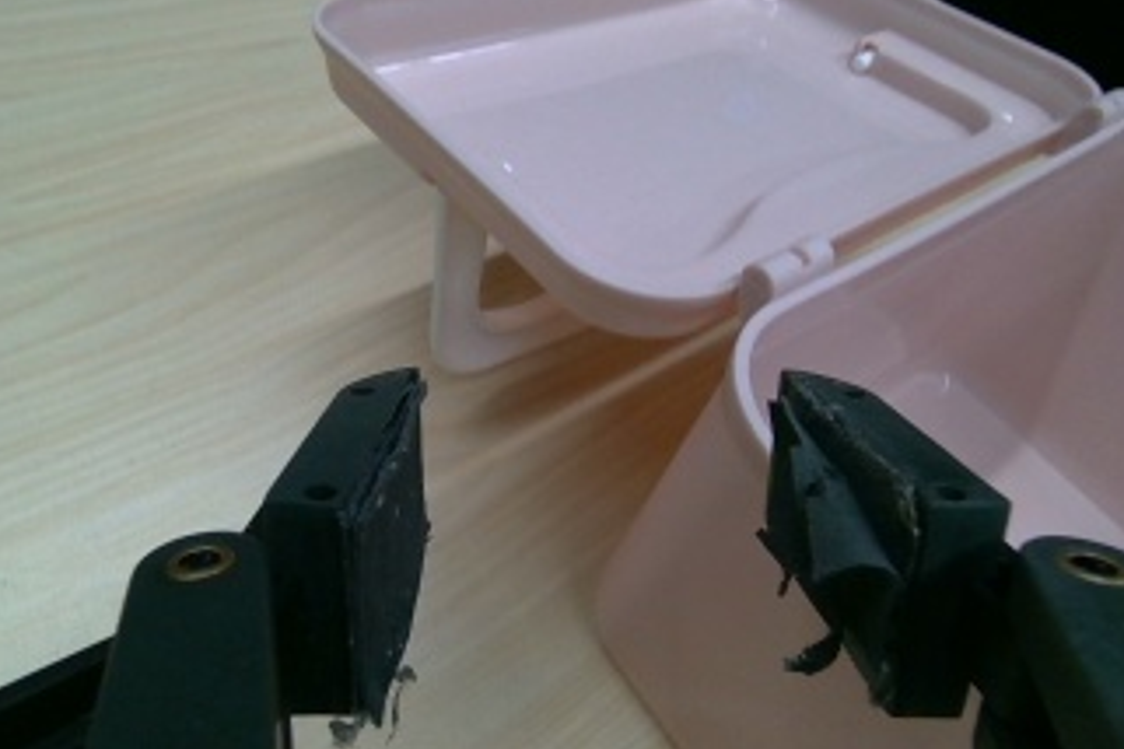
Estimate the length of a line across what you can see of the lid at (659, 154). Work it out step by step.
True size ≈ 18.8 cm
Edges: (404, 154), (1031, 154)
Size in pixels = 1031 - 404 = 627 px
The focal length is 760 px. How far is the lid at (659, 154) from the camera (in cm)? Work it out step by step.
Depth = focal length · true size / size in pixels = 760 · 18.8 / 627 = 22.8 cm
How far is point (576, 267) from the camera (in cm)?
16.1
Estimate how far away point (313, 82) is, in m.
0.361
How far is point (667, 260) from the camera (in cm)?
19.5
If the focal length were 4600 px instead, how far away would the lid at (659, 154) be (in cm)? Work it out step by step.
Depth = focal length · true size / size in pixels = 4600 · 18.8 / 627 = 137.9 cm
